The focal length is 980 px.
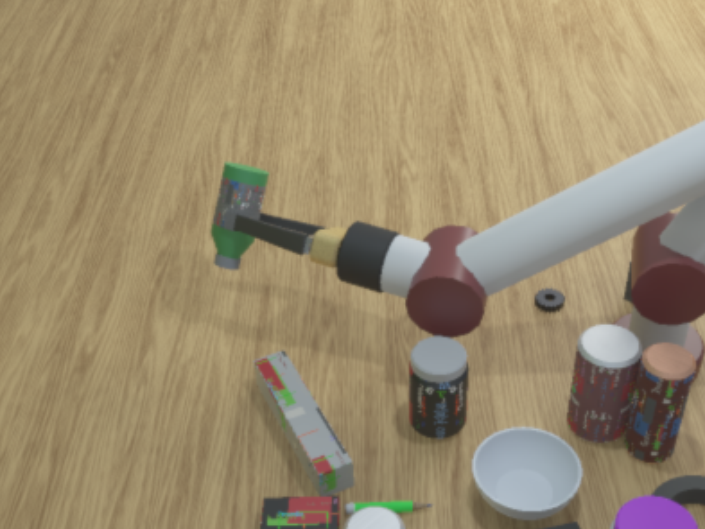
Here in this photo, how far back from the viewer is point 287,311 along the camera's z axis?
124.7cm

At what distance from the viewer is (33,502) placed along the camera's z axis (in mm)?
1022

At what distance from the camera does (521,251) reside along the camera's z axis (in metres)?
1.006

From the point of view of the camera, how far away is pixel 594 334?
1.007m

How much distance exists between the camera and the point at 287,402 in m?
1.064

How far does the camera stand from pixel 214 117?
1.643 meters

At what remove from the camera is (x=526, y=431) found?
101.4cm

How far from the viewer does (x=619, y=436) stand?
3.432ft
